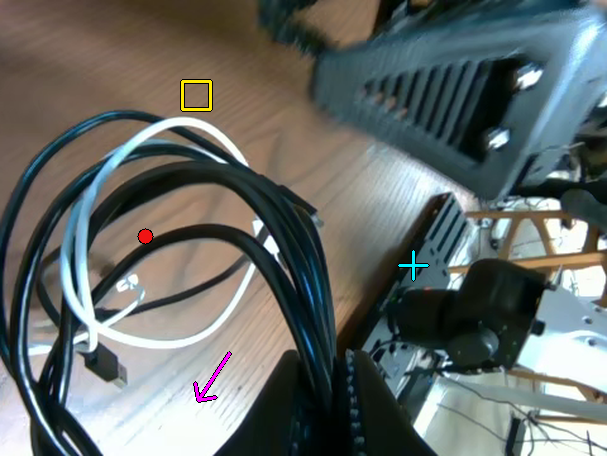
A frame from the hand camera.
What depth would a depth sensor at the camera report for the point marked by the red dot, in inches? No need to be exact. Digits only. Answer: 12
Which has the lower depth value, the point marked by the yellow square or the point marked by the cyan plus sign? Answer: point marked by the yellow square
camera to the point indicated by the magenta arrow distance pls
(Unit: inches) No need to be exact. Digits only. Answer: 13
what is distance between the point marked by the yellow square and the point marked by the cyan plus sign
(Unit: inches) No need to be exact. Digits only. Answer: 12
